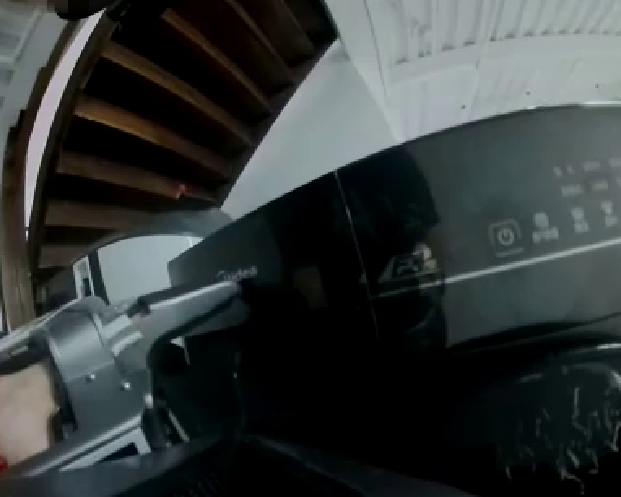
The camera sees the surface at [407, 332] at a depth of 146 millimetres.
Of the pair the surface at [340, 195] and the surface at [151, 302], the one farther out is the surface at [340, 195].
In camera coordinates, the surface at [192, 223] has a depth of 549 millimetres.
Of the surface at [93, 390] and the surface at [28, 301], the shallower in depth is the surface at [93, 390].
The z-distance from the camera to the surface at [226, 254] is 206 millimetres.
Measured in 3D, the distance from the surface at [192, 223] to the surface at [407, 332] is 537 millimetres.
